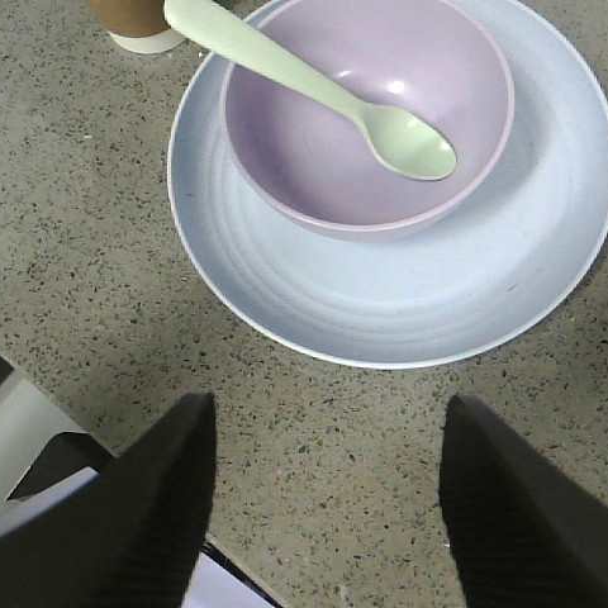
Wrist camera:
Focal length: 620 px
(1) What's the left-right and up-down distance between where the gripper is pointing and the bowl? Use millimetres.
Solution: I'd say 48 millimeters right and 64 millimeters up.
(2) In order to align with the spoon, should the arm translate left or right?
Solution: right
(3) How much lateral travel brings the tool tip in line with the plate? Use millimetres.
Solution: Close to 54 millimeters right.
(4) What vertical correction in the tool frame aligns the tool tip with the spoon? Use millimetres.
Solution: Looks like 21 millimeters up.
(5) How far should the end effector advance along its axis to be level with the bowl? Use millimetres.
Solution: Something like 247 millimeters.
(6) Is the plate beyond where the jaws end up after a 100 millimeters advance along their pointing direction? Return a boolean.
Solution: True
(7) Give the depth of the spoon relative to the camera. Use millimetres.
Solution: Roughly 322 millimeters from the viewpoint.
